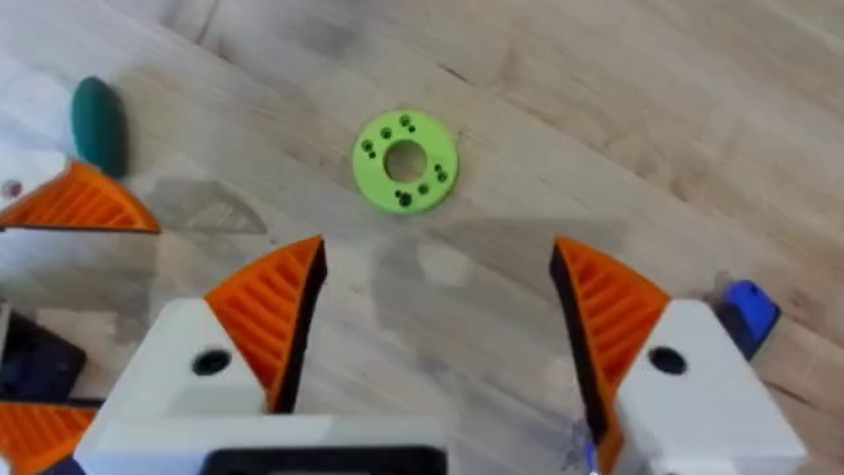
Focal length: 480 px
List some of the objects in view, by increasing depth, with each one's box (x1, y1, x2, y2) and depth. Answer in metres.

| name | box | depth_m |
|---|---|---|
| blue and black object | [0, 311, 87, 404] | 0.398 |
| dark green oval object | [71, 77, 128, 178] | 0.401 |
| blue and black object | [715, 280, 781, 360] | 0.402 |
| lime green ring | [352, 110, 459, 215] | 0.419 |

